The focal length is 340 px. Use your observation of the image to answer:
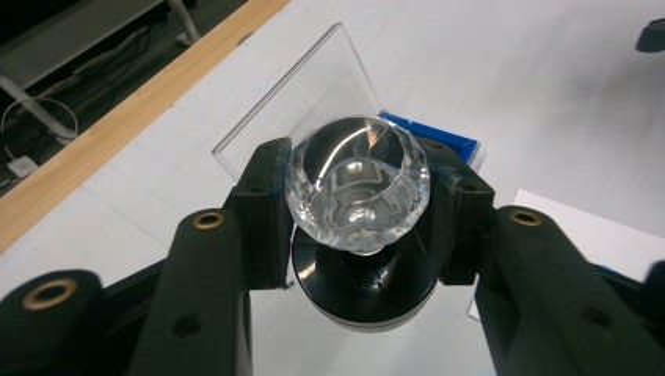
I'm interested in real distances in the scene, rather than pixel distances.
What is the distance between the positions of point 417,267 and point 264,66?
34.0cm

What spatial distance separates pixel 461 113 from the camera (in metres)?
0.302

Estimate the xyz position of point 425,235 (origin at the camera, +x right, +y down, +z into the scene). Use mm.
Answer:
(29, 15, 103)

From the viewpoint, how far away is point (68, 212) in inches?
12.05

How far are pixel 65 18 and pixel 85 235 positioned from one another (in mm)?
1463

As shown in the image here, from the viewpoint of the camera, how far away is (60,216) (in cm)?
30.4

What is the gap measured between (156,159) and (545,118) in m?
0.355

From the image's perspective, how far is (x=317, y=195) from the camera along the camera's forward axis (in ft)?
0.317

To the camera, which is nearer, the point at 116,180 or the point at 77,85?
the point at 116,180

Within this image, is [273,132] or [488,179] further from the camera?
[488,179]

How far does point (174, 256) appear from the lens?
0.067m

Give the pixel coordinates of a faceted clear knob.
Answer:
[356,184]

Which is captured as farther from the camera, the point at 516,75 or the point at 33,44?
the point at 33,44

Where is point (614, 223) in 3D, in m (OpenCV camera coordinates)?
(0.191, 0.024, 0.227)

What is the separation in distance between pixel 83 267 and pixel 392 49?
355 millimetres

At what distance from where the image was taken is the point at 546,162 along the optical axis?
0.858 feet

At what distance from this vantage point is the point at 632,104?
28.0cm

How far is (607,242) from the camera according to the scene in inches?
8.71
